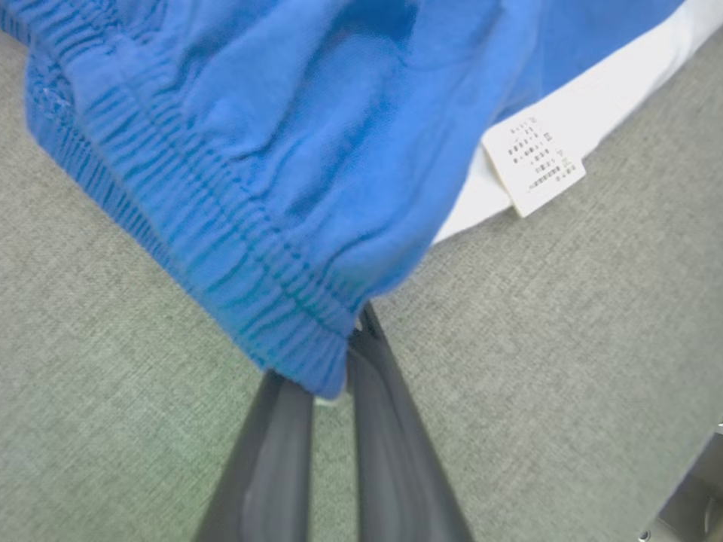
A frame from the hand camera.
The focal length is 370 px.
Query: What depth does the camera see the spot at <355, 90> at?
A) 6.5 centimeters B) 10.0 centimeters C) 2.7 centimeters D) 4.2 centimeters
Result: B
Query: What distance is there between the white tag located at <535, 161> and the spot at <224, 194>?
A) 8.8 centimeters B) 15.0 centimeters
Result: A
Query: Which is nearest the camera out of the spot at <224, 194> and the white tag located at <535, 161>?
A) the white tag located at <535, 161> B) the spot at <224, 194>
Result: B
Query: Depth to the gathered waistband located at <199, 225>, please.
A) 5.0 centimeters B) 8.1 centimeters
Result: B
Query: Give the depth of the spot at <424, 130> relative to the camera.
A) 28.1 centimeters B) 10.0 centimeters C) 6.0 centimeters D) 16.8 centimeters
Result: B
Query: Let me know the depth of the spot at <684, 449>.
A) 7.0 centimeters B) 11.8 centimeters
Result: B
